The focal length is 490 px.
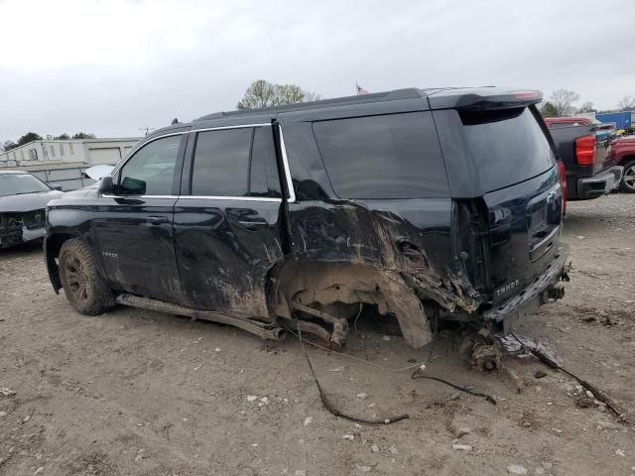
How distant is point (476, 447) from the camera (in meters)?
2.84

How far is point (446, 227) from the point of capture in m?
2.93

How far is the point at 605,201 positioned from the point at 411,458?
10319 millimetres

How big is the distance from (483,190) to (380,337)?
1.91 meters

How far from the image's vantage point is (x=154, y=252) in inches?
178

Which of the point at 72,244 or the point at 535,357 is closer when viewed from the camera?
the point at 535,357

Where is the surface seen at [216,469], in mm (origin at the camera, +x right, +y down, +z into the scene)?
(-583, 1342, 2861)

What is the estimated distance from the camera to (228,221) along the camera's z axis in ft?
12.9

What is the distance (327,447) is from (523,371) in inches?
63.3

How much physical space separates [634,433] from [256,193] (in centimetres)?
290

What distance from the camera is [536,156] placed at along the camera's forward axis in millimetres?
3604

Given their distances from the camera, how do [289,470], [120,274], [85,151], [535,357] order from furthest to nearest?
[85,151] > [120,274] > [535,357] > [289,470]

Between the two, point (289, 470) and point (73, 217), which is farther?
point (73, 217)

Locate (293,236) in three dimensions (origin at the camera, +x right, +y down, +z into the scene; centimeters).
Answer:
(-18, -1, 363)

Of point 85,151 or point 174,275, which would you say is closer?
point 174,275

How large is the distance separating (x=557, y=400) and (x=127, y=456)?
9.04 feet

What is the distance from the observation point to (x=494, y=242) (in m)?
2.99

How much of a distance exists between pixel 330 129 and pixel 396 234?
0.90m

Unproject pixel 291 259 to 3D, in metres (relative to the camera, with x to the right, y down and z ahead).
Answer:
(-0.20, 0.16, 3.71)

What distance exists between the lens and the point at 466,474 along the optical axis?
8.67 feet

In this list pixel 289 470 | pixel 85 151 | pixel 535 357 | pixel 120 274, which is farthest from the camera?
pixel 85 151

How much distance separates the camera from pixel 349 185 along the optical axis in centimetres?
336

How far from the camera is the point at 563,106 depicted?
68.4 m
